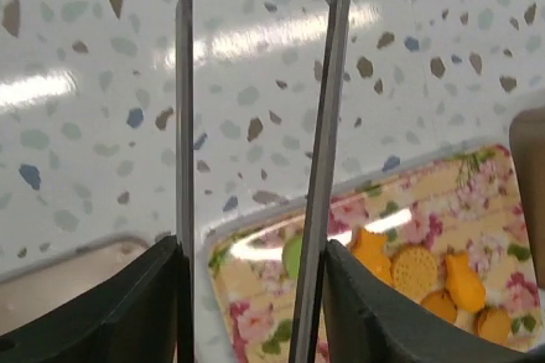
To narrow the gripper's gap from the floral tray at column 458, row 202, is a move to the left or to the right needed?
right
How must the floral tray at column 458, row 202 translate in the camera frame (left/right, up/down, forward/back) to arrive where the orange cookie at column 414, row 270 is? Use metres. Positive means right and up and forward.
[-0.048, -0.060, -0.020]
